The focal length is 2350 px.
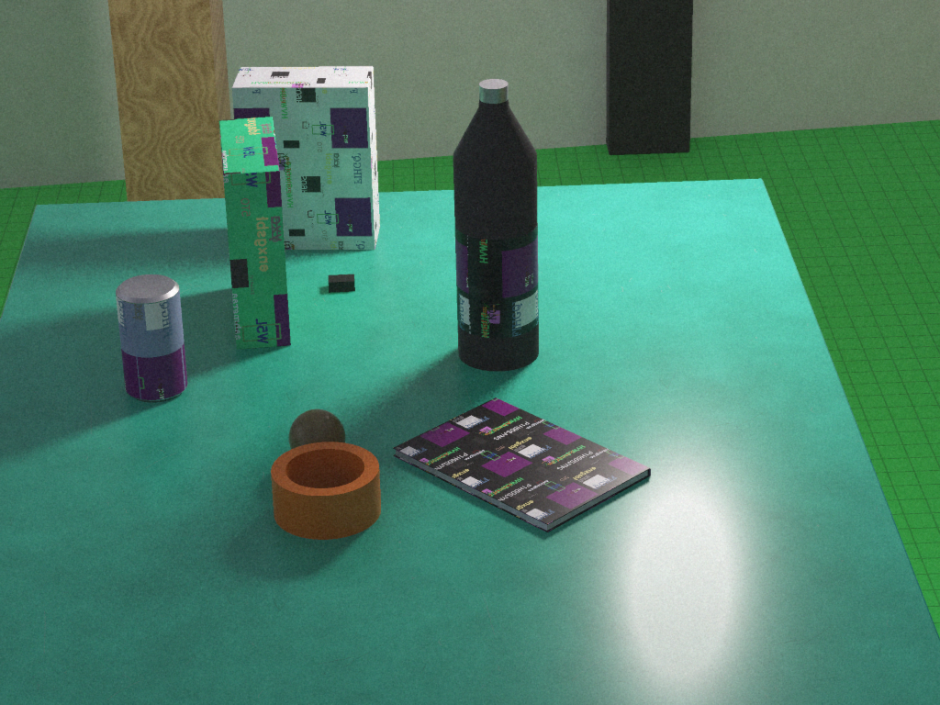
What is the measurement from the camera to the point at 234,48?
5.131 meters

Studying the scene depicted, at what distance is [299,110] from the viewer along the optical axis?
272.8cm

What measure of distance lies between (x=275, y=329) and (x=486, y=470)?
375 millimetres

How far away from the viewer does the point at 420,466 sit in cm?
233.6

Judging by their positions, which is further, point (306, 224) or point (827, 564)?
point (306, 224)

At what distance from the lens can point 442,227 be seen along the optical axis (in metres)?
2.861

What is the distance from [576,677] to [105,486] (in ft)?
1.854

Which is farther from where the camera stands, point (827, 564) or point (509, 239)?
point (509, 239)

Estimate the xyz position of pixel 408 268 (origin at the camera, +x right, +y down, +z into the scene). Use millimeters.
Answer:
(-72, -99, 2757)

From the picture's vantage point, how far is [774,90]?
17.563ft

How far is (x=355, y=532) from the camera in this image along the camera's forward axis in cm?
222.8

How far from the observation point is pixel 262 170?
8.178ft

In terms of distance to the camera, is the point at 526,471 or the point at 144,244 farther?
the point at 144,244

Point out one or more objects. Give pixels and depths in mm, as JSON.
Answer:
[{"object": "bottle", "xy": [496, 237], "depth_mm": 2448}, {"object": "block", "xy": [341, 283], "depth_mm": 2699}]

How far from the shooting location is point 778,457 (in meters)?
2.341

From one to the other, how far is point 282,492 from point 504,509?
216 mm

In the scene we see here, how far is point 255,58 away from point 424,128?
1.363 feet

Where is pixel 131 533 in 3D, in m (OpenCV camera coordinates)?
(-0.323, 0.173, 2.239)
